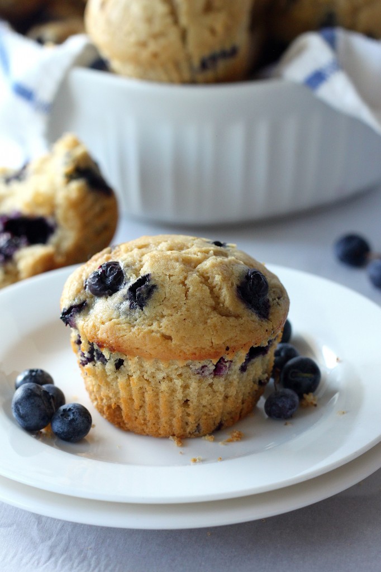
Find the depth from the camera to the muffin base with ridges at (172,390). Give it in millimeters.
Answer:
326
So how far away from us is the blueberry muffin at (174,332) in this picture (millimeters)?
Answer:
314
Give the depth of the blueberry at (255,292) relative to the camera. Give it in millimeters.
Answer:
324
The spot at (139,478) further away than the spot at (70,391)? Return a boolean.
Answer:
false
